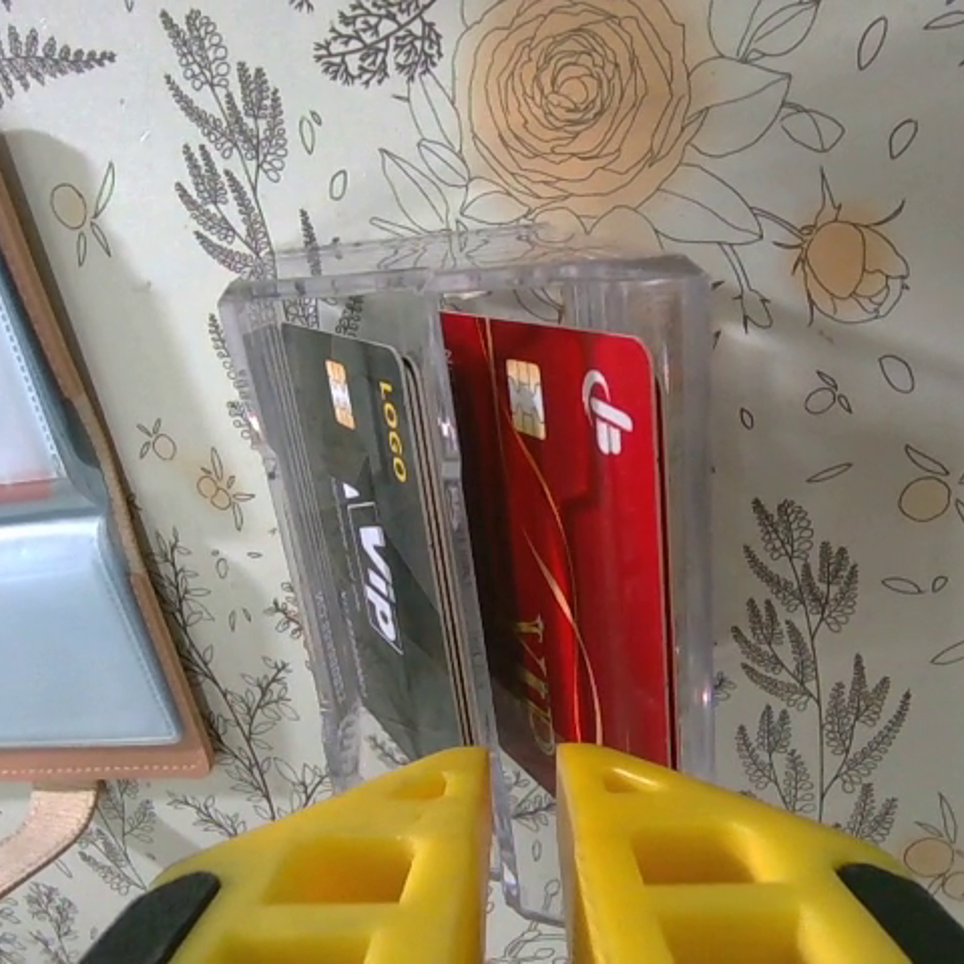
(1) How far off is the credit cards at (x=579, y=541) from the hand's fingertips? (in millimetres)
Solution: 34 mm
